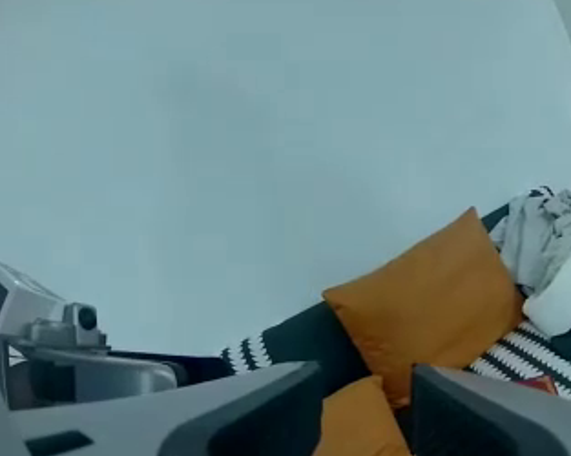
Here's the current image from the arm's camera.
What's the depth to the spot at pixel (387, 73)? In millimetres, please. Format: JSON
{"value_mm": 793}
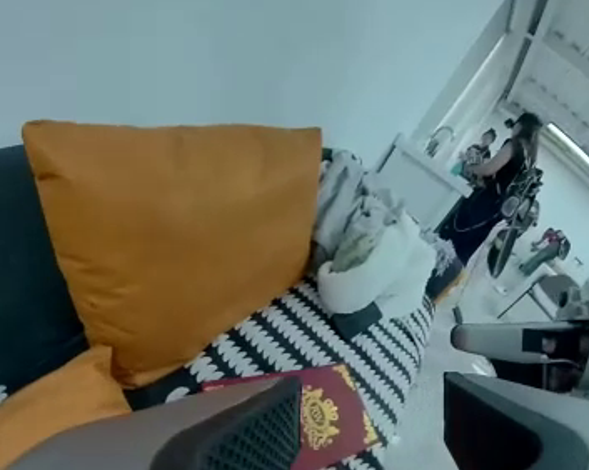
What's the depth to the book near (336, 417)? In millimetres, please. Format: JSON
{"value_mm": 403}
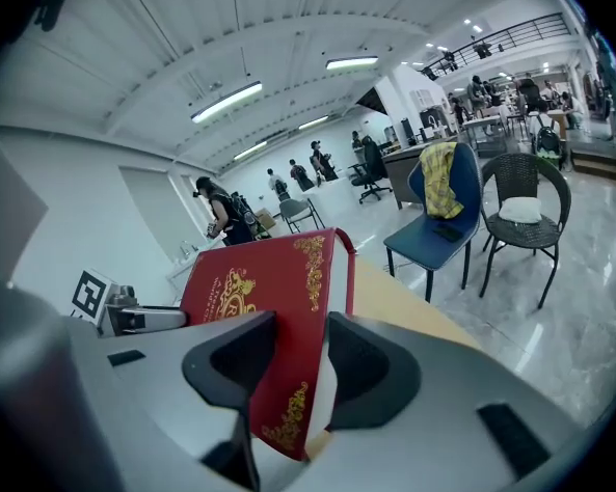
What's the depth to the spot at pixel (341, 130)? In millimetres, please. Format: JSON
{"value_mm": 4536}
